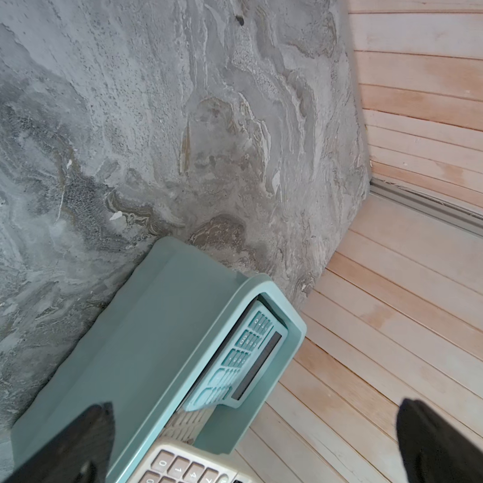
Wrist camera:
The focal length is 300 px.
If we only count the gripper's forward direction, how far is the light teal storage box at (158, 335) from the fingertips? (Unit: cm) No need to be exact. Use a full sentence. Answer: Counting only the direction the gripper points, the light teal storage box at (158, 335) is ahead of the jaw tips by 14 cm.
Left or right: where is the light teal storage box at (158, 335) relative to the jaws? Use a full sentence. Answer: To center on the light teal storage box at (158, 335), the arm must translate left.
